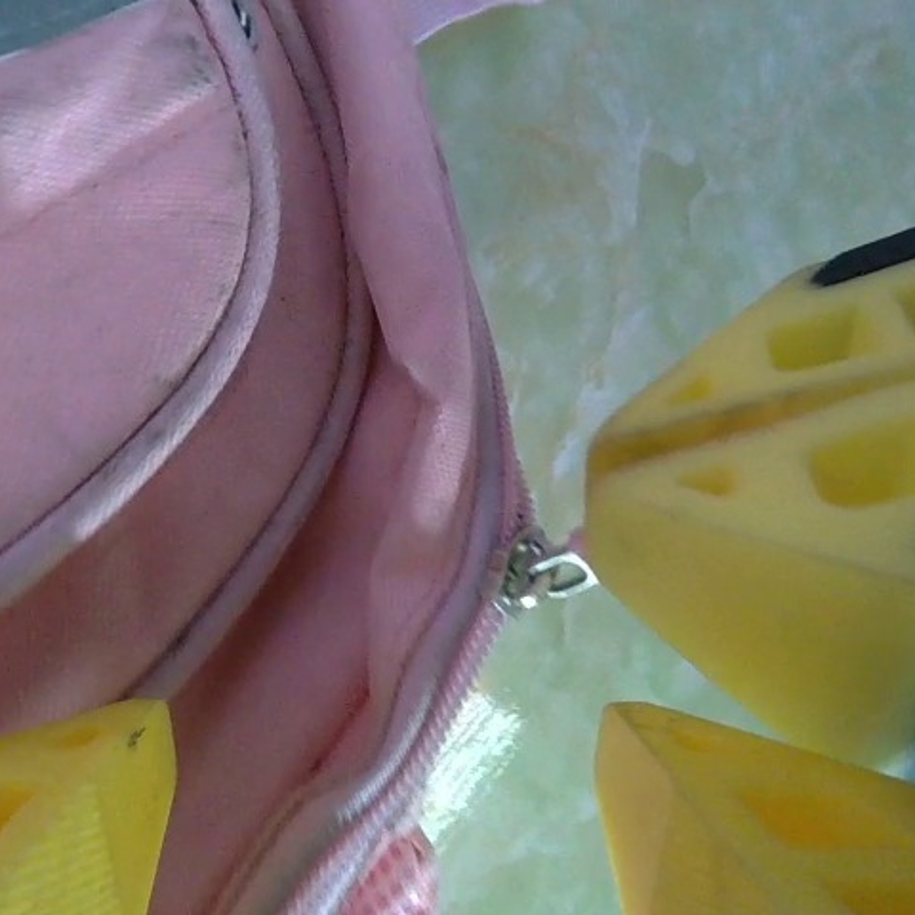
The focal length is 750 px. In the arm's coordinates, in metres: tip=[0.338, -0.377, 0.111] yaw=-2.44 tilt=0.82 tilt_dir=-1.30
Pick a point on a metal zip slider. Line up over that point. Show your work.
Metal zip slider: pixel (542, 570)
Going straight down, the gripper lands at: (357, 685)
Error right in the image ≈ 0.026 m
Error up in the image ≈ 0.016 m
Image right, in the arm's axes = (cos(yaw), sin(yaw)) = (cos(-2.44), sin(-2.44)) = (-0.764, -0.645)
Image up, in the arm's axes = (-sin(yaw), cos(yaw)) = (0.645, -0.764)
Move = error right × image right + error up × image up = 0.026 × (-0.764, -0.645) + 0.016 × (0.645, -0.764) = (-0.010, -0.029) m
Target = tip + move = (0.338, -0.377) + (-0.010, -0.029) = (0.328, -0.406) m
Length of the move = √((-0.010)² + (-0.029)²) = 0.031 m
Lined up before the move (within 0.02 m)? 0.031 ≥ 0.02, so no
